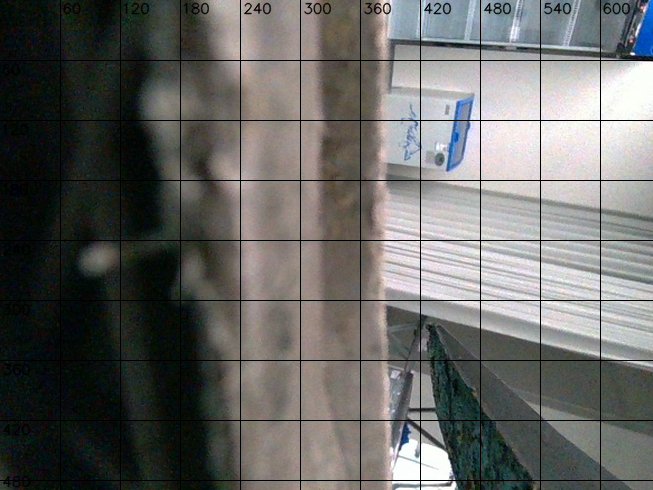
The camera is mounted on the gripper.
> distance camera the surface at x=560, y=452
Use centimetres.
6.6
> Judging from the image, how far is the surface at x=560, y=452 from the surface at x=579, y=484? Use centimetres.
0.6
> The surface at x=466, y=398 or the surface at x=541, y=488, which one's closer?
surface at x=541, y=488
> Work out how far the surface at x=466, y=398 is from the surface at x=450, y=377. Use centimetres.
0.7
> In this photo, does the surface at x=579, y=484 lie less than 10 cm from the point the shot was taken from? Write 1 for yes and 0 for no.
1
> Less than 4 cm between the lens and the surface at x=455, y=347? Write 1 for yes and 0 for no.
0
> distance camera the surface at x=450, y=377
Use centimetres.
8.7
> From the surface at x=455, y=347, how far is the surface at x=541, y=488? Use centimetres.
3.5
